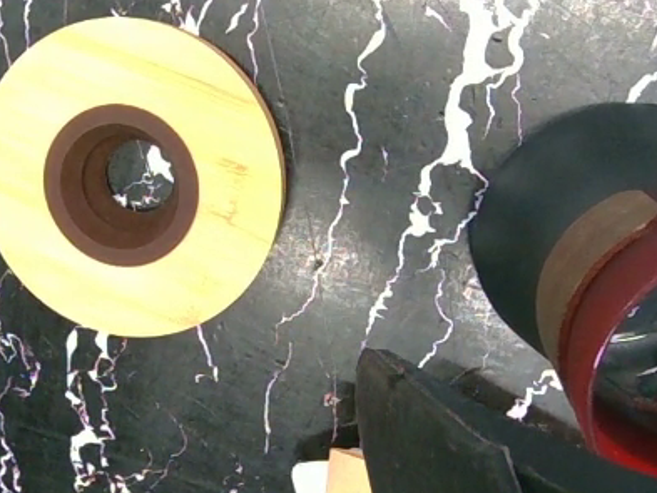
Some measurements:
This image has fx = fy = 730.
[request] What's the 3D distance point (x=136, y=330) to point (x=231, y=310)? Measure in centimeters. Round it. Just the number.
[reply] 4
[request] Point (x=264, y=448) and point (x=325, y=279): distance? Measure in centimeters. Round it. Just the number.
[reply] 8
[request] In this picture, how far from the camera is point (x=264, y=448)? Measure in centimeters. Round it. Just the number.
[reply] 31
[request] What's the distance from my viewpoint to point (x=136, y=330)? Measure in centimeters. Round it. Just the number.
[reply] 28
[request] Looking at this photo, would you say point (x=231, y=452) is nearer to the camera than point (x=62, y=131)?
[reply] No.
